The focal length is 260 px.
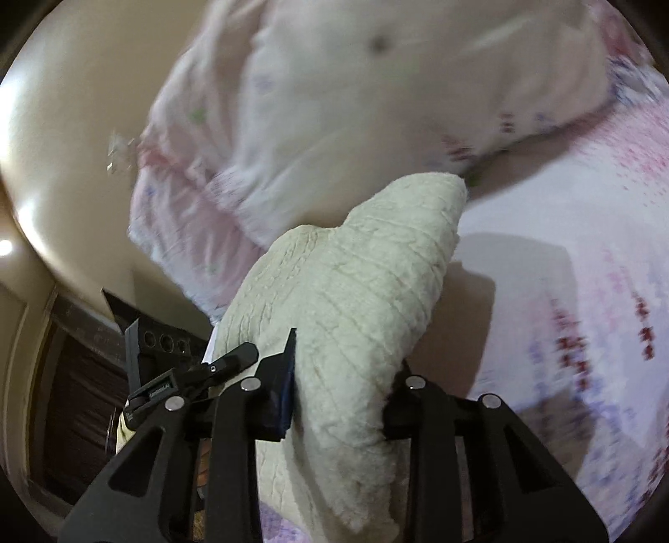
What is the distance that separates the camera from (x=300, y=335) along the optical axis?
0.331 ft

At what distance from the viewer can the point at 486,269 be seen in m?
0.165

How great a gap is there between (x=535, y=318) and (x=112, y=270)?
127.3cm

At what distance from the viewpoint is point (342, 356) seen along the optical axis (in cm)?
8.0

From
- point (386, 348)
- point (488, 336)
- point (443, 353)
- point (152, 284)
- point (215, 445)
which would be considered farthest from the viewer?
point (152, 284)

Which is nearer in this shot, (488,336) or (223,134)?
(488,336)

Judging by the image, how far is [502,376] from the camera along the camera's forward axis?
0.122 metres

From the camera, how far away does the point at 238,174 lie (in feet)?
0.864

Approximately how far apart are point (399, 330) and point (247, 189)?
9.93 inches

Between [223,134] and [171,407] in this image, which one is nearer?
[171,407]

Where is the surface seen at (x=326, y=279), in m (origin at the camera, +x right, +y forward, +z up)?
(-0.002, 0.106, -0.002)

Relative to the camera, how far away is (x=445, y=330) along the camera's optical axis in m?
0.173

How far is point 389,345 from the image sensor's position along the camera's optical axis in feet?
0.260

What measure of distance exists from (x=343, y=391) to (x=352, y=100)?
177mm

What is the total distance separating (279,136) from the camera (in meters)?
0.195

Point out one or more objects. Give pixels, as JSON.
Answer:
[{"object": "bed", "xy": [586, 293]}, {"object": "pink ruffle", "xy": [201, 196]}]

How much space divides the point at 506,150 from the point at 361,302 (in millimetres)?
235

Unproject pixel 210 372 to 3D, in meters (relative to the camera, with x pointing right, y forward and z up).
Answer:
(-0.094, 0.172, -0.076)
